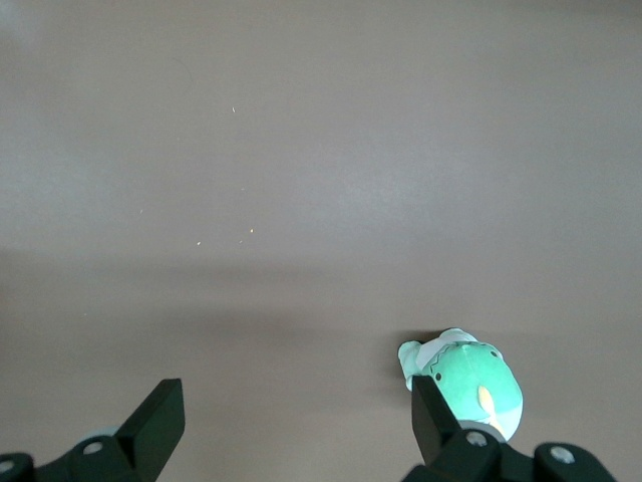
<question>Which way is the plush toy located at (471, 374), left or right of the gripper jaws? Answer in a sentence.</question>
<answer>Measured against the claw, the plush toy located at (471, 374) lies right.</answer>
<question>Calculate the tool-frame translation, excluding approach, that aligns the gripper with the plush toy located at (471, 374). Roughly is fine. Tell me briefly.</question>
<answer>Go 17 centimeters to the right and 11 centimeters down.</answer>
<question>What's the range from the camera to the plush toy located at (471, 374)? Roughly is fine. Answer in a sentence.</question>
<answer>From the lens, the plush toy located at (471, 374) is about 41 centimeters away.</answer>
